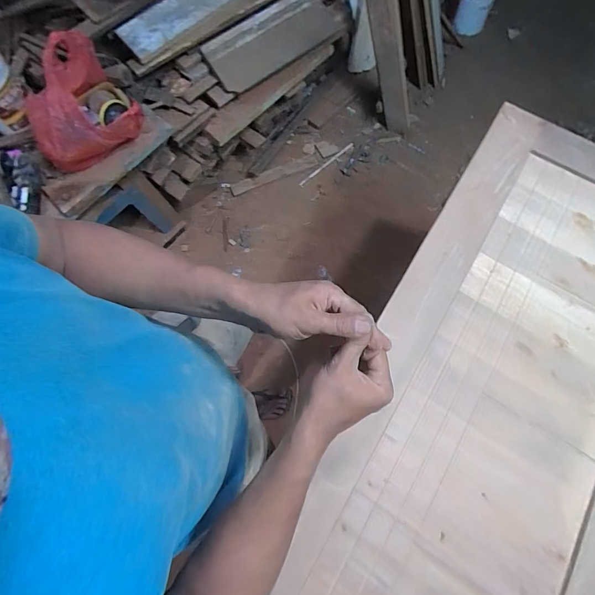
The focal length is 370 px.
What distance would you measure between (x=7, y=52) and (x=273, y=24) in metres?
1.120

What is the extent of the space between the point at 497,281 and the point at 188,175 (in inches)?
47.10

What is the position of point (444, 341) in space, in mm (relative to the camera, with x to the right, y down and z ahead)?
(285, 85, 715)

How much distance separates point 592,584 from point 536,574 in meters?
0.111

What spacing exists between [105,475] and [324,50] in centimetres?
171.5

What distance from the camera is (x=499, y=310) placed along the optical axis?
0.743 metres

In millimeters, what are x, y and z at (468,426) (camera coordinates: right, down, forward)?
(308, 233, 668)

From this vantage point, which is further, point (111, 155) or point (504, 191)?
point (111, 155)

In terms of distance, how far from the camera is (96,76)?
111.3 cm

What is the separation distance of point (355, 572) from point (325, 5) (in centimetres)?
190.5

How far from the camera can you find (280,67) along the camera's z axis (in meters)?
1.433

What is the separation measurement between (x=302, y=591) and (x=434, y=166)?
1672 mm

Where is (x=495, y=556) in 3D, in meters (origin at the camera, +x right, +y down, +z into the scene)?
(0.325, 0.426, 0.608)

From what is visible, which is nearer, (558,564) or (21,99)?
(558,564)

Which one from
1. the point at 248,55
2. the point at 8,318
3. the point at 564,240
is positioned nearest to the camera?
the point at 8,318

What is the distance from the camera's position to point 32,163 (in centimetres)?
117.2

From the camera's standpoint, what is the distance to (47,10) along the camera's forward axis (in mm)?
1454

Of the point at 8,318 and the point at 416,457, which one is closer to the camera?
the point at 8,318

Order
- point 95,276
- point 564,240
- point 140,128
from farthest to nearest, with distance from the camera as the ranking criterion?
point 140,128 > point 564,240 > point 95,276

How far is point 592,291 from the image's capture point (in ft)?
2.486

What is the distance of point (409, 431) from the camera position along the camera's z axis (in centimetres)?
66.3

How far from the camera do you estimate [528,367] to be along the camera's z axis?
0.702m

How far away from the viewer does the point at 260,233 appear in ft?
5.587
